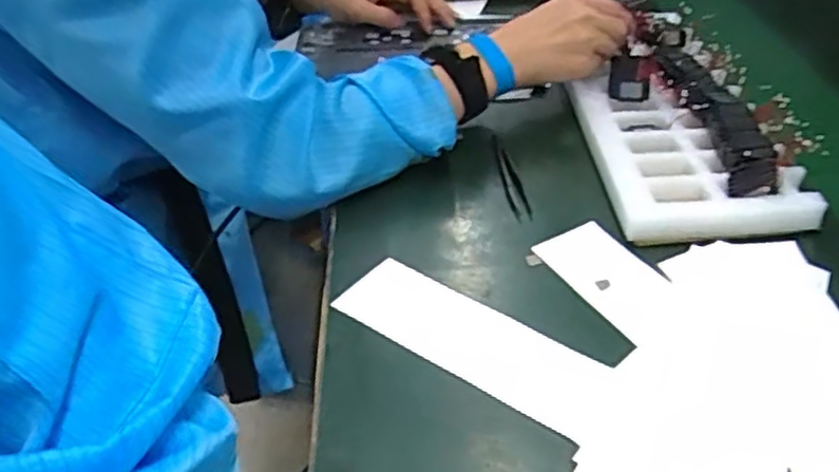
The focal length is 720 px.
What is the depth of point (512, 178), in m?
0.600
